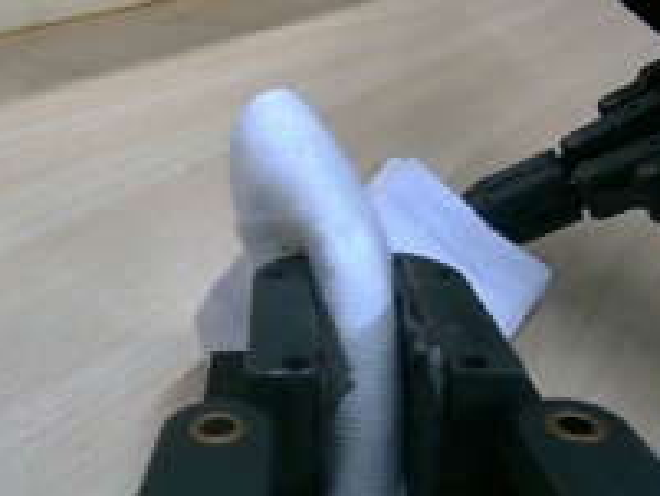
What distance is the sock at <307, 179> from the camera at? ~10.6 cm
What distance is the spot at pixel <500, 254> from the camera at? ~25.9 cm
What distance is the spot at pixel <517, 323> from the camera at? ~25.6 cm
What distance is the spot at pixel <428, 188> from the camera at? ~26.1 cm
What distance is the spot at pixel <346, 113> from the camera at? ~31.2 cm
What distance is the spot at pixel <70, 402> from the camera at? ~18.5 cm
